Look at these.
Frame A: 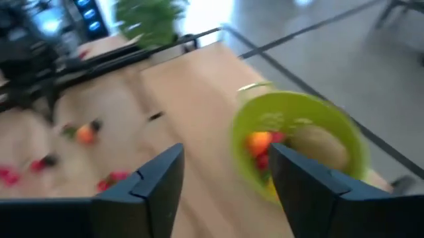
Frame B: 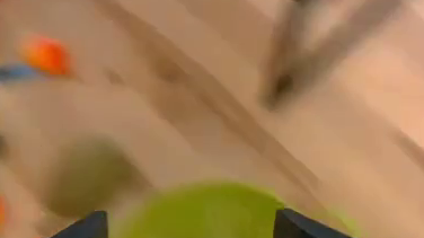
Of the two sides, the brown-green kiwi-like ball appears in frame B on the left.
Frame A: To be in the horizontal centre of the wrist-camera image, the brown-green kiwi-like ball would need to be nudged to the left.
